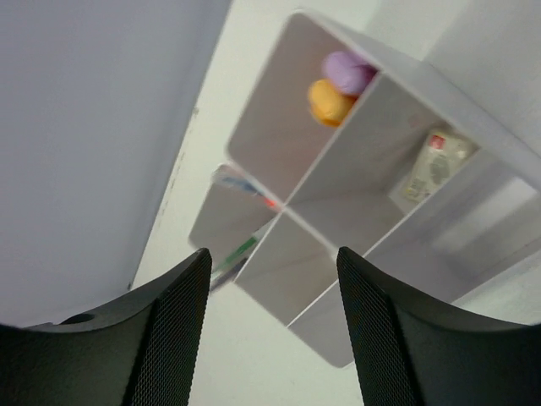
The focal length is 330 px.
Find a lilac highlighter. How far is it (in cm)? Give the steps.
Location: (347, 69)
Edges: (328, 56), (365, 87)
Span in the image = sqrt((365 - 328)^2 + (87 - 56)^2) = 48 px
Actual span ≈ 2.4 cm
Distance = focal length * actual span / span in the image = 330 * 2.4 / 48 = 16.5 cm
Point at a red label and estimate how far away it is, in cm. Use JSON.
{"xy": [436, 143], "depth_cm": 22.4}
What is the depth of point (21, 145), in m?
0.444
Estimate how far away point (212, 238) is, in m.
0.277
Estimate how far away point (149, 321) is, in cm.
7.8
